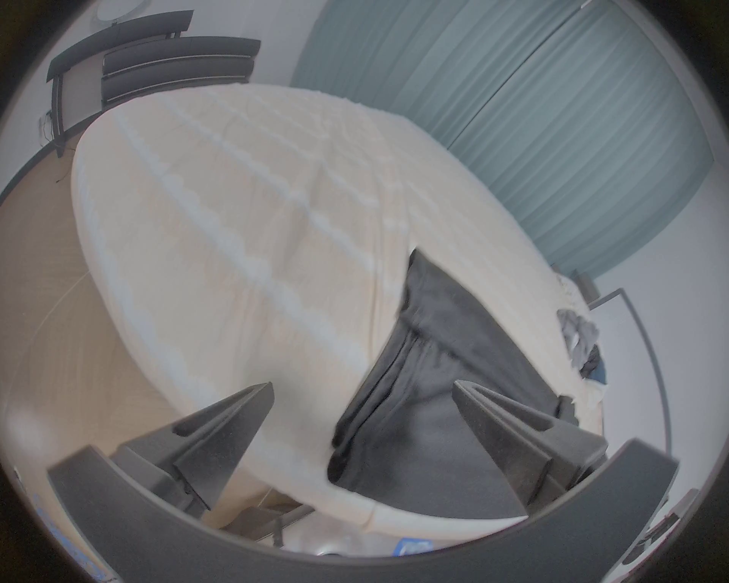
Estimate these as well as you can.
How far from point (324,149) is point (403,471) (centimetres)?
Approximately 35.3 centimetres.
what depth is point (403,471) at
Use centimetres.
Approximately 9.1 centimetres.
I need to know: is point (324,149) over 10 centimetres from the camera?
Yes.
As seen in the photo, which lies farther from the camera: point (381,417) or point (446,124)?
Point (446,124).
Point (202,219) vs point (459,297): is the first one nearer the camera?
Yes.
What's the distance to point (266,307) from the camera position (centimetres)?
Approximately 11.2 centimetres.
